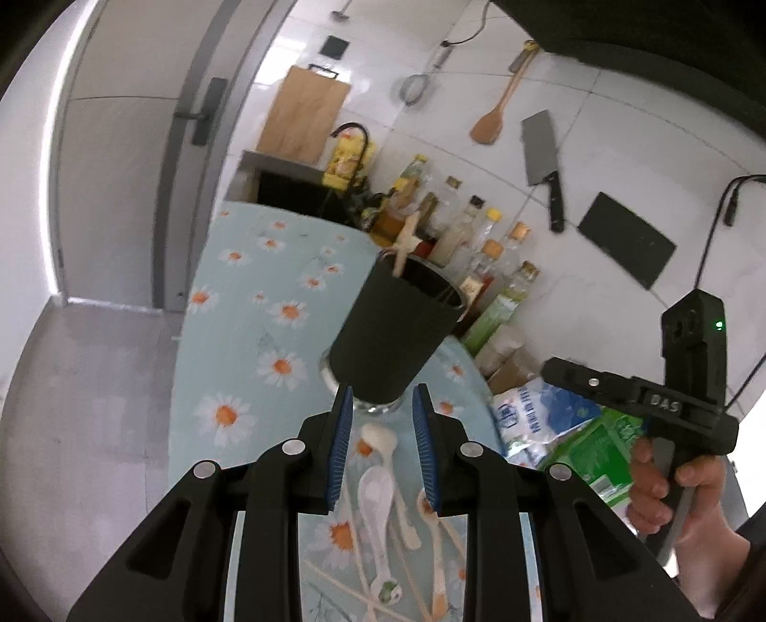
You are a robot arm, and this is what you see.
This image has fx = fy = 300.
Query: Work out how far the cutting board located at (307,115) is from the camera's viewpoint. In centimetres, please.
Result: 88.9 centimetres
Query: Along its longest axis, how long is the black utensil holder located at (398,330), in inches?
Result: 7.0 inches
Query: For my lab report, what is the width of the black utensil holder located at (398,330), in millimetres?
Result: 99 millimetres
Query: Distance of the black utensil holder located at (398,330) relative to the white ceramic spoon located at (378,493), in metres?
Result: 0.159 metres
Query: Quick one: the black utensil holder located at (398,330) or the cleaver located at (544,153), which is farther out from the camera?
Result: the cleaver
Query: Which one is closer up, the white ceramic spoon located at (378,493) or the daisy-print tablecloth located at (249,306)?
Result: the white ceramic spoon
